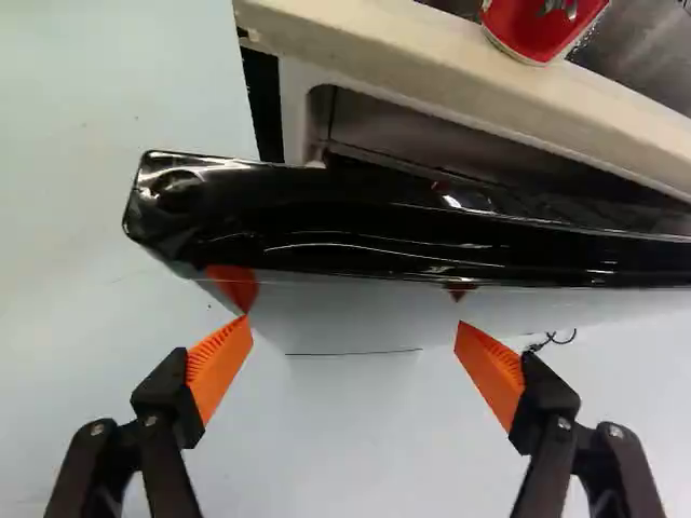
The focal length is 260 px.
- the spot at 450,487 depth estimate: 77.8 centimetres
- the spot at 84,299 to the spot at 611,393 dist: 184.8 centimetres
- the spot at 611,393 distance from viewpoint: 99.9 centimetres
- range to the spot at 84,299: 72.3 centimetres
- camera depth of the spot at 590,412: 95.4 centimetres
- depth at the spot at 292,111: 19.1 centimetres
- lens-to-spot at 201,146 distance: 98.9 centimetres
- the spot at 618,450 z-depth: 9.2 centimetres
